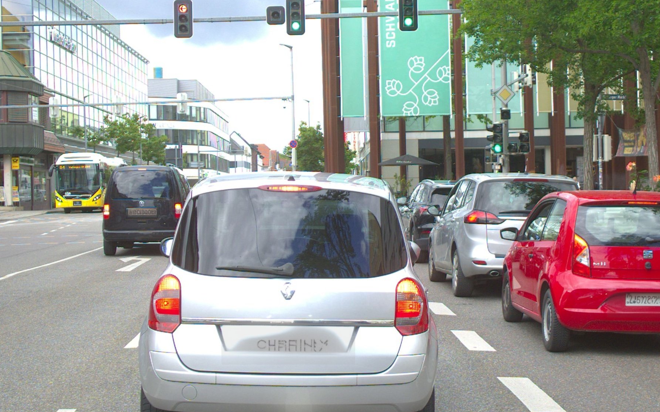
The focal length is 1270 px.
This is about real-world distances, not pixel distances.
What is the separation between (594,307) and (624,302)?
261mm

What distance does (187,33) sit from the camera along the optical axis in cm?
3448

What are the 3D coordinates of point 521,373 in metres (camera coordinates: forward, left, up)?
(10.30, -1.55, -1.35)

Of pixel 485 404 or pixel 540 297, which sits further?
pixel 540 297

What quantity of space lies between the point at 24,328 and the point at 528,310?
517 centimetres

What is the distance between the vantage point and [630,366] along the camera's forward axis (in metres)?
10.7

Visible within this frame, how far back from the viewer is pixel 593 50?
2607 cm

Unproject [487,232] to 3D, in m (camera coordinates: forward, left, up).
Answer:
(16.24, -2.02, -0.34)

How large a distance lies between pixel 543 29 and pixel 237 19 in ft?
39.5

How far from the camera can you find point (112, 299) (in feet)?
52.7

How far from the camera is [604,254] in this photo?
11.1m

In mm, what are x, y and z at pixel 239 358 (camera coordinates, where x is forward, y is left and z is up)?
(6654, 475, -796)

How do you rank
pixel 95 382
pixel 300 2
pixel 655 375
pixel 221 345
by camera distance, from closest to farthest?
pixel 221 345, pixel 95 382, pixel 655 375, pixel 300 2

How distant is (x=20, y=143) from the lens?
7217 cm

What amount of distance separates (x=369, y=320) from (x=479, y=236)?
9766 millimetres

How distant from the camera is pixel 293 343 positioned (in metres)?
6.67

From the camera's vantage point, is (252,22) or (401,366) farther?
(252,22)

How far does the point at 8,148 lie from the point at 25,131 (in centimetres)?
130

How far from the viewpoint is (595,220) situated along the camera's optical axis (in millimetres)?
11114

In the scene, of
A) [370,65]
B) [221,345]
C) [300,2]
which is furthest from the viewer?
[370,65]

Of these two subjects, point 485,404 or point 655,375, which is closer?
point 485,404

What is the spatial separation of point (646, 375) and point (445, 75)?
55.4 meters

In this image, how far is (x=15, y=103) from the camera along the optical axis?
237 feet
